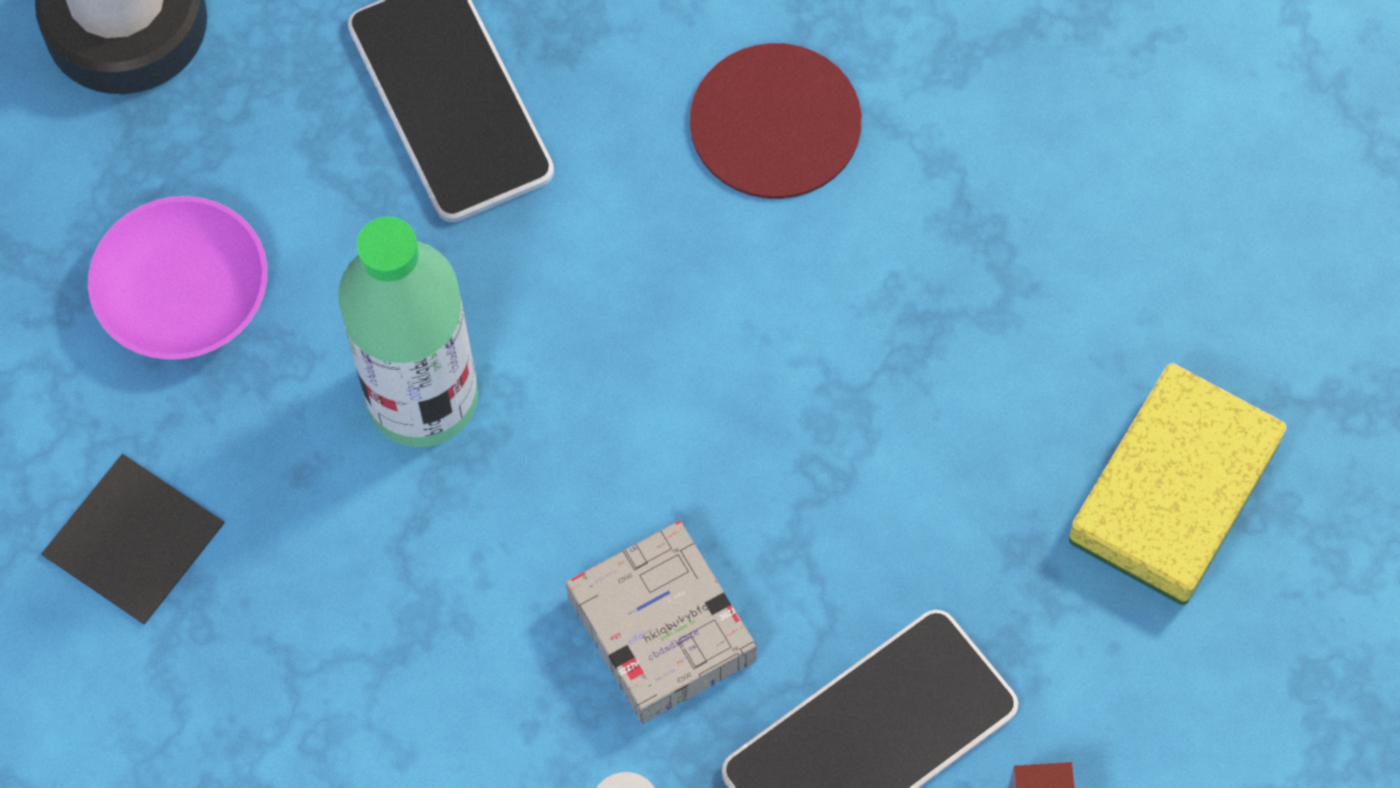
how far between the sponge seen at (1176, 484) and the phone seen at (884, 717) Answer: 20 centimeters
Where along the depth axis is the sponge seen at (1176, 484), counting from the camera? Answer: 179 centimeters
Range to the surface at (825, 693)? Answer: 176 centimeters
